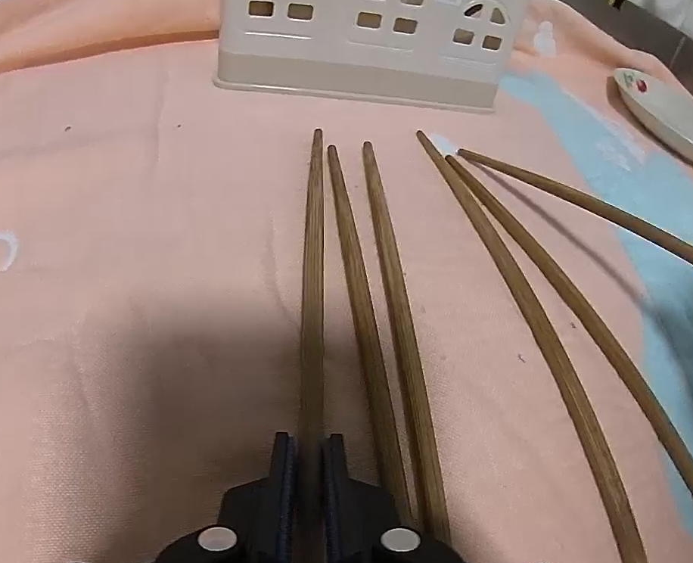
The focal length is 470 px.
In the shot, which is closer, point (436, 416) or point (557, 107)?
point (436, 416)

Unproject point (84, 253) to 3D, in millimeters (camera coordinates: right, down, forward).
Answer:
(-98, -12, 156)

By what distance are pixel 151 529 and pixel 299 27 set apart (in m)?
0.25

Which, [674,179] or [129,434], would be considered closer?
[129,434]

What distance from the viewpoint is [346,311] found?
0.527 feet

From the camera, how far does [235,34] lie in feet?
0.79

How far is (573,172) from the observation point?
0.912 feet

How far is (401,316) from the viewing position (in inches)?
6.35

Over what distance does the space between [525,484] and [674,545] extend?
0.07 meters

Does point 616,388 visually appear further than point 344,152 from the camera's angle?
No

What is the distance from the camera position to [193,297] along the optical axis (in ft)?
0.50

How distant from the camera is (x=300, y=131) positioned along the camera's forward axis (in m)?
0.24

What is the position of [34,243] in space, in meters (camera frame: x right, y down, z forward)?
(-0.122, -0.018, 0.154)

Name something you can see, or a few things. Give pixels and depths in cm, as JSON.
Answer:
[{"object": "beige utensil holder", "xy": [366, 31], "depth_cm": 24.6}, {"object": "peach towel", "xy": [41, 371], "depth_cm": 12.1}]

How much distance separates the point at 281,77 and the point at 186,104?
6.0cm

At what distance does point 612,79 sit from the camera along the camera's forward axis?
436 millimetres

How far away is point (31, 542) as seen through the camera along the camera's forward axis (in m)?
0.09

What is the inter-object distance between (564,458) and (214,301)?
0.13 meters
